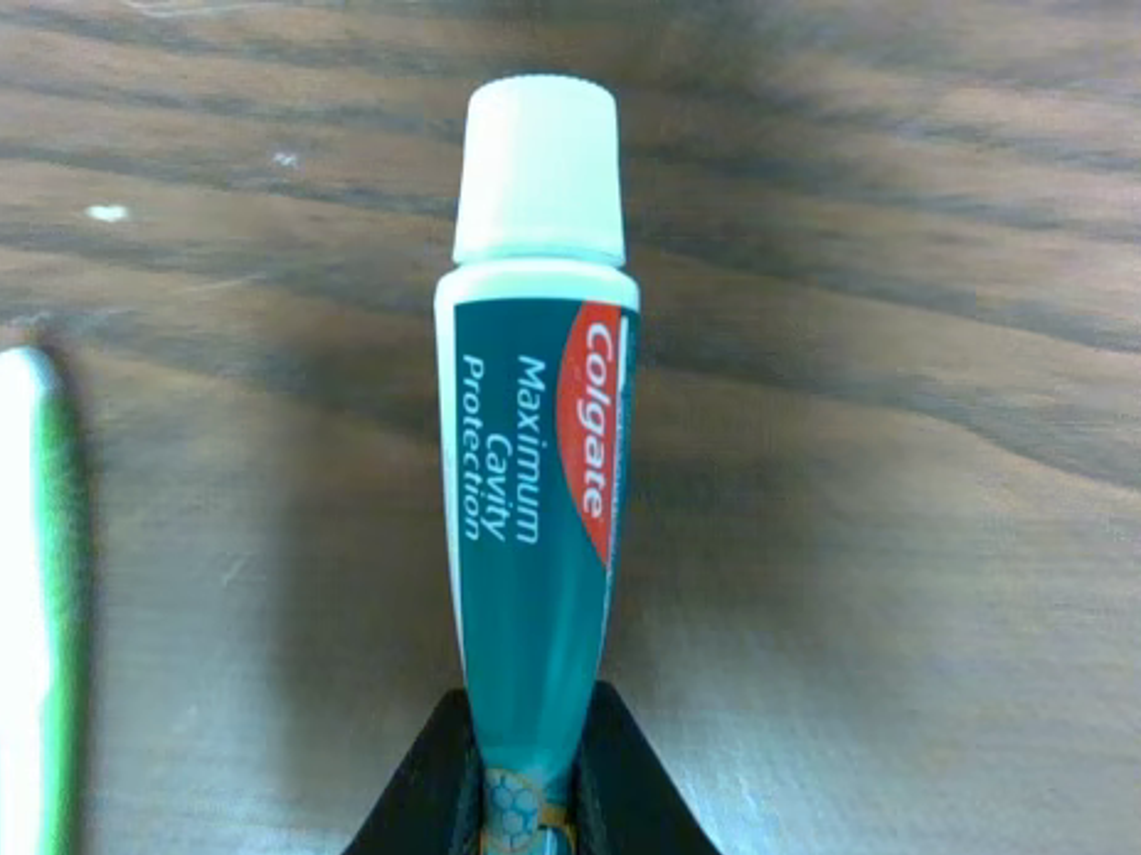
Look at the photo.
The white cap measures 0.6 in across.
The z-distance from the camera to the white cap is 3.2 in.
